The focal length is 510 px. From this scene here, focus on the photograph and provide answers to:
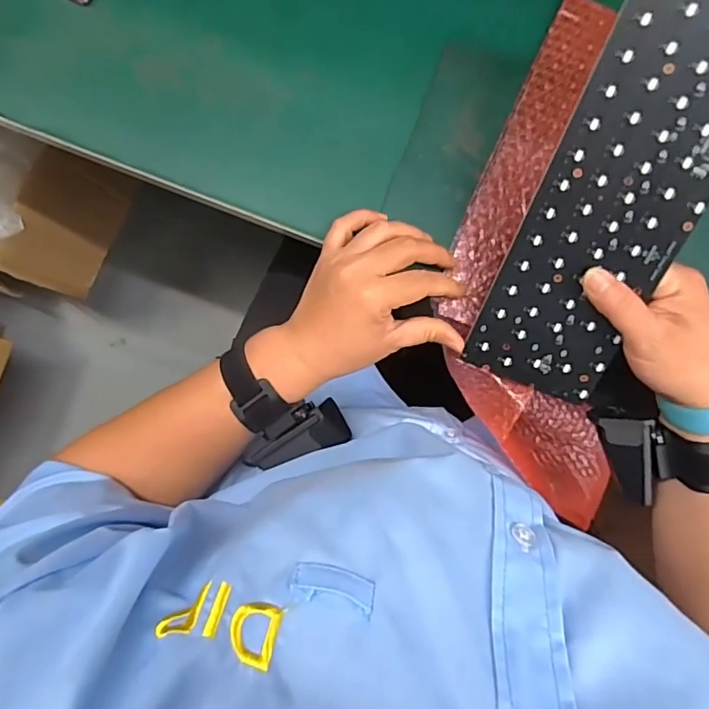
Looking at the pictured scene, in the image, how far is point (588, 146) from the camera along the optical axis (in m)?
0.306

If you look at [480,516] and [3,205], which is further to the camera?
[3,205]

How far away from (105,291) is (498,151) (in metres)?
0.938

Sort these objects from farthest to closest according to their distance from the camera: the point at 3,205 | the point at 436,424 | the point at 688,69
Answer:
the point at 3,205, the point at 436,424, the point at 688,69

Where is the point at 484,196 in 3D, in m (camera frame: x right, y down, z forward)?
(0.101, -0.126, 0.396)

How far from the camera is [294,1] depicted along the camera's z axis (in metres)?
0.409

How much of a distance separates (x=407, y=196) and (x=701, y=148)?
0.197 meters

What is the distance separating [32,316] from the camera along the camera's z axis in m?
1.003

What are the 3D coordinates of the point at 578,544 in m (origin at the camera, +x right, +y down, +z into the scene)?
(0.112, 0.093, 0.276)

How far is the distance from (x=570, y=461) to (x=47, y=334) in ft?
3.235

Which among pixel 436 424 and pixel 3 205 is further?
pixel 3 205

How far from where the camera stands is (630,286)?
0.338m

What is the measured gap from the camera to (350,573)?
0.221 m

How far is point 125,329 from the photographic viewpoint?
1.111 meters

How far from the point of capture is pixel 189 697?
0.570 feet

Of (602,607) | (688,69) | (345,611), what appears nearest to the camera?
(345,611)

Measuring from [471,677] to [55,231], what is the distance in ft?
2.768

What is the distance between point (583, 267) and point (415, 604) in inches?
9.23

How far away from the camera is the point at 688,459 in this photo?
1.223 ft

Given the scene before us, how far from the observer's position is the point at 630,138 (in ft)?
0.984

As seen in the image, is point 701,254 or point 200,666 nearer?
point 200,666

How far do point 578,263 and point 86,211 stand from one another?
0.788 meters

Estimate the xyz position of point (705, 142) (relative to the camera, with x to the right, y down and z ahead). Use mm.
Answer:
(201, -123, 293)
